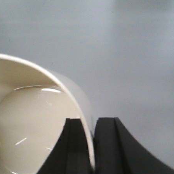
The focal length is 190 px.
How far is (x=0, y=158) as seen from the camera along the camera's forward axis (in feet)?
0.594

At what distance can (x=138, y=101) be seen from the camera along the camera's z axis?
1.239 meters

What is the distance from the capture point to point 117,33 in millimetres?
1705

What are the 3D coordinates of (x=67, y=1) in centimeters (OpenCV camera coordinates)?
(-22.3, -96.9, 215.0)

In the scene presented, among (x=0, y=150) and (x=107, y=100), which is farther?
(x=107, y=100)

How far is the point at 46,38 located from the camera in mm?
1751

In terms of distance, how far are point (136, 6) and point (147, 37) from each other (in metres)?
0.533

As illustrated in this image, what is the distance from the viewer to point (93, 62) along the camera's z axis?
1.504 metres

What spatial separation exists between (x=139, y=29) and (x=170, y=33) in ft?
0.862

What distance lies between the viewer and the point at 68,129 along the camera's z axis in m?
0.104

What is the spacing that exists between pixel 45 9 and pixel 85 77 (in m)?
1.105

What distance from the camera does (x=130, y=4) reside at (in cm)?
199.1

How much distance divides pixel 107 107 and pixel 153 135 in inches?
12.62

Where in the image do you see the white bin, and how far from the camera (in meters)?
(22,125), 0.188 meters

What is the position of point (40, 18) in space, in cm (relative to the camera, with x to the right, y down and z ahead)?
(-48.4, -71.1, 197.4)

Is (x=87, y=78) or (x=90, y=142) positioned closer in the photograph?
(x=90, y=142)

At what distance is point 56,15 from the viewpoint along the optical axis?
1985 mm

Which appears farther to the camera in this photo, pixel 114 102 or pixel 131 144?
pixel 114 102
